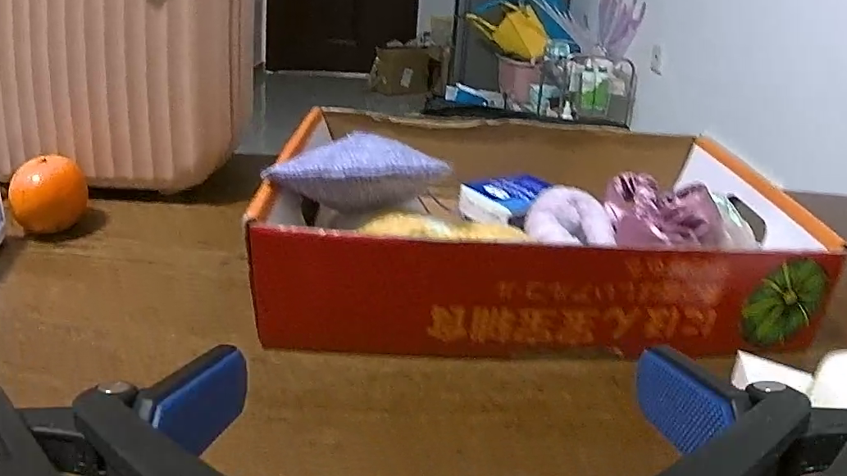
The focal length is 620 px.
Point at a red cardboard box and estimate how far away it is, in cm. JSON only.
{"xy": [325, 289], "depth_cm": 28.8}
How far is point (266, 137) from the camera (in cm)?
316.7
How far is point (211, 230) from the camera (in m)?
0.424
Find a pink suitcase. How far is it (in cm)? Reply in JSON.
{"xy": [84, 27], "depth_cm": 39.9}
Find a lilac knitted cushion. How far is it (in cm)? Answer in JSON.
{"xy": [362, 171], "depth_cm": 31.6}
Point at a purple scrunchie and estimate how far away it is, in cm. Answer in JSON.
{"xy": [640, 223], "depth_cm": 33.9}
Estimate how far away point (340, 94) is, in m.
4.184
